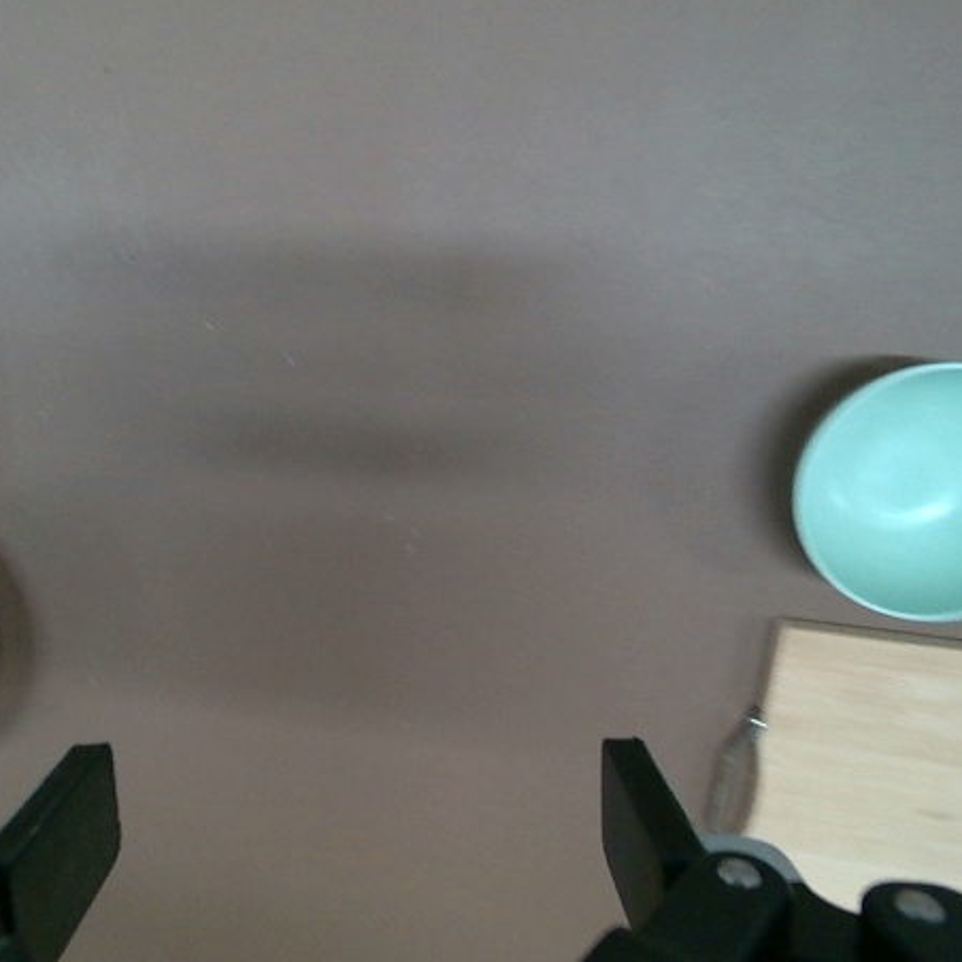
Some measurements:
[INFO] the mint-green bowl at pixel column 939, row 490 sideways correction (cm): right by 29.7
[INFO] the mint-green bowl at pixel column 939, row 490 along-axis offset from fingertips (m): 0.279
